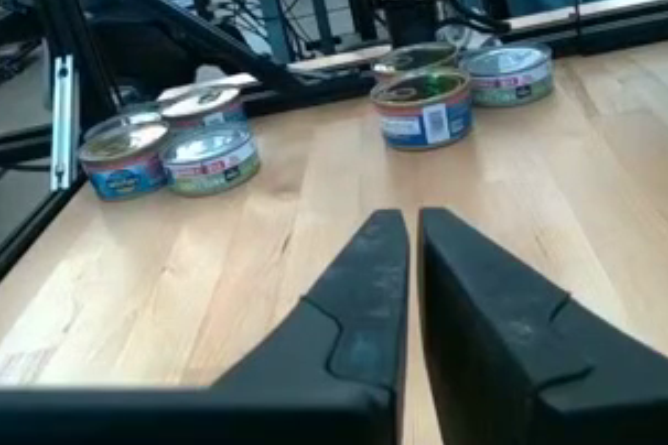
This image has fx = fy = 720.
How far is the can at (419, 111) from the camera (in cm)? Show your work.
Real size ≈ 7.2 cm
Edges: (381, 121), (471, 98)
Apparent size = √((471 - 381)² + (121 - 98)²) = 93 px
Depth = focal length · real size / apparent size = 720 · 7.2 / 93 = 55.7 cm
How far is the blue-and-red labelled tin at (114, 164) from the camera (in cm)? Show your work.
Real size ≈ 6.8 cm
Edges: (86, 174), (161, 149)
Apparent size = √((161 - 86)² + (174 - 149)²) = 79 px
Depth = focal length · real size / apparent size = 720 · 6.8 / 79 = 62.0 cm
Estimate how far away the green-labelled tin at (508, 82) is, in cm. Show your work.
Real size ≈ 5.0 cm
Edges: (505, 47), (511, 105)
Apparent size = √((511 - 505)² + (105 - 47)²) = 58 px
Depth = focal length · real size / apparent size = 720 · 5.0 / 58 = 62.1 cm
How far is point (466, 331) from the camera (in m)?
0.074
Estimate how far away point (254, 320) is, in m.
0.404
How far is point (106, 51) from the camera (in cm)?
76.8
